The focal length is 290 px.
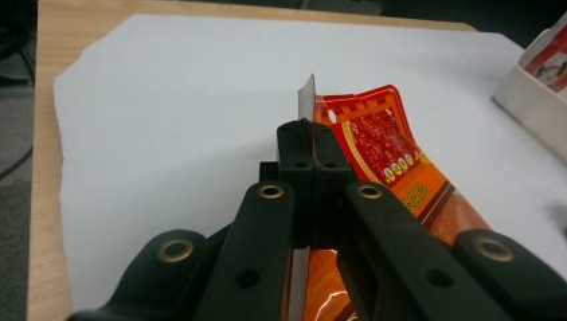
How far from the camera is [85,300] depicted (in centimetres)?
13.5

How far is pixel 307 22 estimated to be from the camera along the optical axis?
0.400m

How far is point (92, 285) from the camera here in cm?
13.9

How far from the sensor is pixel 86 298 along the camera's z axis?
0.445 feet

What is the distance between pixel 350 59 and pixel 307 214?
0.316 m

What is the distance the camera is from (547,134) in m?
0.343

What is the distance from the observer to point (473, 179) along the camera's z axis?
275 mm

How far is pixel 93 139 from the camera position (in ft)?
0.627

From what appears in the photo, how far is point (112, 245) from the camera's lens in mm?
153

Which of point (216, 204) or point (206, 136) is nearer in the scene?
point (216, 204)

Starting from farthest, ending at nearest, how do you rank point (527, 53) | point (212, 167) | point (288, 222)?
point (527, 53) > point (212, 167) > point (288, 222)

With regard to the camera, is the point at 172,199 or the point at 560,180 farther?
the point at 560,180

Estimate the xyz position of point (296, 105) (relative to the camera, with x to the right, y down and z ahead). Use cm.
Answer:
(1.2, -5.1, 27.3)

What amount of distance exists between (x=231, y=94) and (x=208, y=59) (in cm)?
5.3

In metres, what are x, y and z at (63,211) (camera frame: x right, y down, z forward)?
(-0.120, 0.028, 0.158)

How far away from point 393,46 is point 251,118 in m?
0.292

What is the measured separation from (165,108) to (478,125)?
344 millimetres

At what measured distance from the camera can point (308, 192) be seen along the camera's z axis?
3.43 inches

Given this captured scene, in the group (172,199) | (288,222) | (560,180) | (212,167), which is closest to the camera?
(288,222)

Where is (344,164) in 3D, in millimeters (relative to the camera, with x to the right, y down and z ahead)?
(18, 1, 88)

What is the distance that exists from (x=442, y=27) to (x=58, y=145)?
0.675 meters

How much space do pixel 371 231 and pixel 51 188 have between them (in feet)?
0.618

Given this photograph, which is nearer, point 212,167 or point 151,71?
point 212,167
